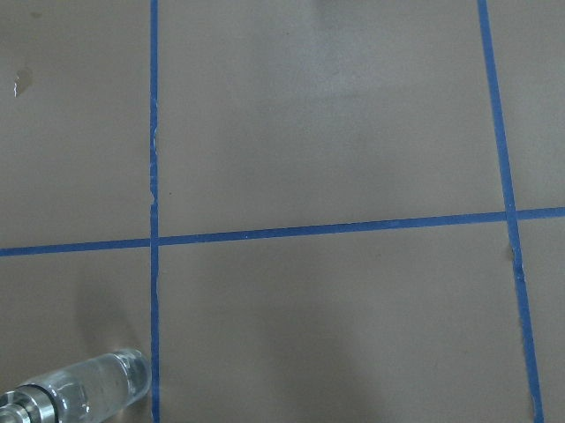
<question>Kindly provide the distance between the spot at pixel x=165, y=25 and the spot at pixel x=198, y=49.
a: 3.6 cm b: 5.9 cm c: 2.2 cm d: 1.4 cm</question>
<answer>b</answer>
<question>Tell me the distance between the camera and the spot at pixel x=165, y=25.
a: 89.2 cm b: 52.6 cm</question>
<answer>b</answer>
<question>What's the depth to the spot at pixel x=251, y=341?
a: 24.8 cm b: 45.7 cm</question>
<answer>b</answer>
<question>What's the depth of the spot at pixel x=300, y=255 in this frame?
a: 21.8 cm b: 46.1 cm</question>
<answer>b</answer>
<question>Tell me how far into the scene the spot at pixel x=198, y=49 sits, measured from the camera.
a: 81.2 cm b: 32.6 cm c: 51.4 cm</question>
<answer>c</answer>
